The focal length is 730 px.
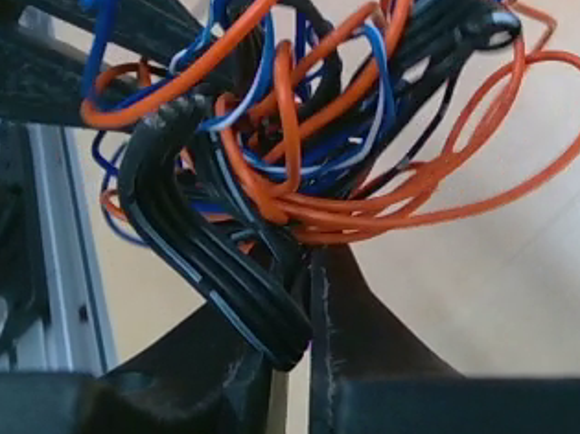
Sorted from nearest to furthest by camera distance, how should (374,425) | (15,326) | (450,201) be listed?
(374,425) < (450,201) < (15,326)

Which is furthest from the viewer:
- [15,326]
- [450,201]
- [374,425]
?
[15,326]

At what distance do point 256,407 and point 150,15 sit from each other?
0.307 feet

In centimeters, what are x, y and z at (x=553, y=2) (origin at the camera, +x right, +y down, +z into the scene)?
(10.1, -8.2, 26.8)

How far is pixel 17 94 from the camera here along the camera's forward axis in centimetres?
14.2

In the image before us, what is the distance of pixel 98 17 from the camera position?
0.444ft

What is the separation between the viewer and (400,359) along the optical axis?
0.082 m

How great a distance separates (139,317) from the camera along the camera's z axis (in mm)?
356

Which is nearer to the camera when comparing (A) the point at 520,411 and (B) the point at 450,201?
(A) the point at 520,411

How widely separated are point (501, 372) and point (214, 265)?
15.1 cm

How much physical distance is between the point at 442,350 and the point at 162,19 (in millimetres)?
149

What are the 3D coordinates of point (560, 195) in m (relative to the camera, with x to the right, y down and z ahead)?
(0.088, -0.007, 0.233)

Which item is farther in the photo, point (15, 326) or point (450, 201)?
point (15, 326)

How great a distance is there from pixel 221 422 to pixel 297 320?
46 mm

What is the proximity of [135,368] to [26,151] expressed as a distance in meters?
0.465

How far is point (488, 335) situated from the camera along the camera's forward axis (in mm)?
231

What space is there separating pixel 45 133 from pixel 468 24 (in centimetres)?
45.2

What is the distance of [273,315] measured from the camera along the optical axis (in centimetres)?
9.6

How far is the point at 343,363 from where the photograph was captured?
8.1cm

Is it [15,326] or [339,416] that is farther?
[15,326]

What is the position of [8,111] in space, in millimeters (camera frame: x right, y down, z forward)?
(-55, -21, 144)

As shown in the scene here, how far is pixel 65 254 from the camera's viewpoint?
42.5cm

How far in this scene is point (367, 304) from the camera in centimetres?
10.2
